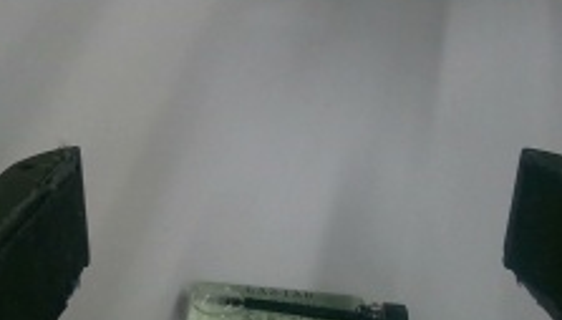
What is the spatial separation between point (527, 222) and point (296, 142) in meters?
0.08

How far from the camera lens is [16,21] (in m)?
0.17

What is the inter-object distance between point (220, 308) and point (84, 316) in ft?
0.11

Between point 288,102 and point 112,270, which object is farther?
point 288,102

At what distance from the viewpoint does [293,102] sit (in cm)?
17.4

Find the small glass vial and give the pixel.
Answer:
(296, 311)

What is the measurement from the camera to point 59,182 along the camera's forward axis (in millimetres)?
81

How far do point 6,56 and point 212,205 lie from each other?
83 mm

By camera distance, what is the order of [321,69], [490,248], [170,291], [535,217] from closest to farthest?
[535,217] < [170,291] < [490,248] < [321,69]

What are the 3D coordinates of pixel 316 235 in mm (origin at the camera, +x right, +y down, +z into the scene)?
(9, 20, 151)

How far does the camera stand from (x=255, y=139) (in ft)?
0.54

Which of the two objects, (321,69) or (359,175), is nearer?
(359,175)

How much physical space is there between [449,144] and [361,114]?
29 millimetres

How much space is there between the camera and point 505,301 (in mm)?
149

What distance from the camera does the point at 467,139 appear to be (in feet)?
0.58

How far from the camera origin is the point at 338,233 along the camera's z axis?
15.2 centimetres

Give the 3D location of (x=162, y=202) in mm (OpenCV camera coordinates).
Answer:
(-33, 12, 148)

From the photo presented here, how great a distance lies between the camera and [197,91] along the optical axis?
0.17m
